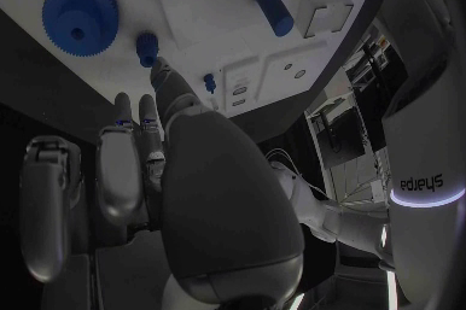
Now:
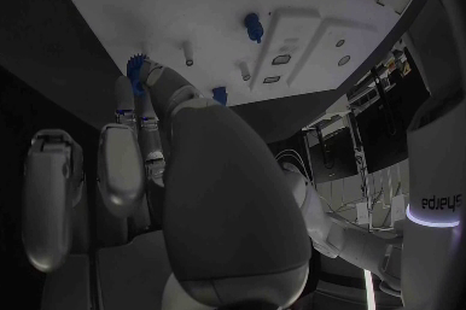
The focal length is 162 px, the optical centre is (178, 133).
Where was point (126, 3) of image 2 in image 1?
[129, 89]
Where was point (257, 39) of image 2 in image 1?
[211, 91]
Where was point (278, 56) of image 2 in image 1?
[236, 89]
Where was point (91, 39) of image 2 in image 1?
[110, 106]
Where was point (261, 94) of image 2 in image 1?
[235, 111]
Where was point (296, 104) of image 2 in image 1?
[274, 109]
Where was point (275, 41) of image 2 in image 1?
[229, 84]
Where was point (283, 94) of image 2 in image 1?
[256, 107]
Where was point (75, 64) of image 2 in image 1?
[101, 119]
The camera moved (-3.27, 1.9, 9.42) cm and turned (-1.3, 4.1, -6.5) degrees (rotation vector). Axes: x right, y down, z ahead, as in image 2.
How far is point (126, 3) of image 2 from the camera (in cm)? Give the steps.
Same point in image 1: (129, 89)
Lens distortion: too large to triangulate
Depth by eye ~ 10.1 cm
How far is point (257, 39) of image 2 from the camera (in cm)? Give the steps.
Same point in image 1: (211, 91)
Lens distortion: too large to triangulate
Depth by eye ~ 11.9 cm
